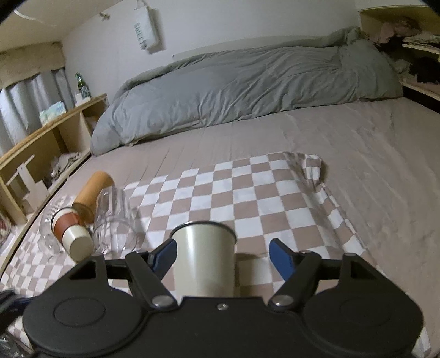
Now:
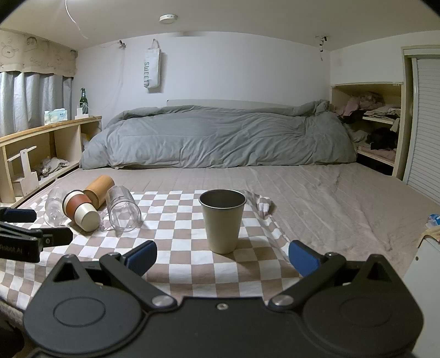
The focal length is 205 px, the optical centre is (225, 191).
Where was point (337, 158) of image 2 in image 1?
[383, 92]
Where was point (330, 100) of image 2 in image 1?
[360, 27]
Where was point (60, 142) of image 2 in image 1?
[67, 135]
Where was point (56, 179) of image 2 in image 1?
[68, 178]
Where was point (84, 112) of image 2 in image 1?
[84, 96]
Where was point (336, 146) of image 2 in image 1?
[380, 79]
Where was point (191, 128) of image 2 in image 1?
[206, 79]
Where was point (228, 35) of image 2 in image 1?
out of view
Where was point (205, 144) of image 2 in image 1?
[226, 94]
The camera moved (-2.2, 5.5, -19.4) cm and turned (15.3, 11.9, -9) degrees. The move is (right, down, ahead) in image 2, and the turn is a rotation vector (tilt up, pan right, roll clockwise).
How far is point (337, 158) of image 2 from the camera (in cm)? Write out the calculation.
Match in image 1: (383, 92)
Lens distortion: too large to triangulate
Depth by eye ≈ 121.8 cm
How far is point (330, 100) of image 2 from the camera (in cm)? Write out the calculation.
Match in image 1: (360, 27)
Lens distortion: too large to triangulate
Depth by eye ≈ 151.6 cm
